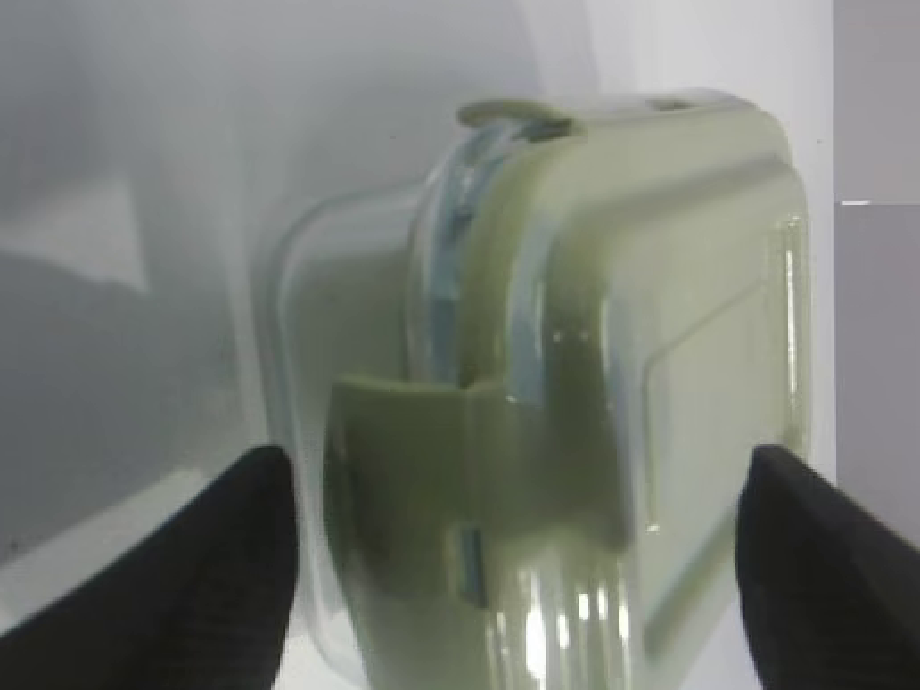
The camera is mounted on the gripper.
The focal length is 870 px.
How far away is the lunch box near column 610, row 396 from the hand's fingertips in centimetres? about 2.3 centimeters
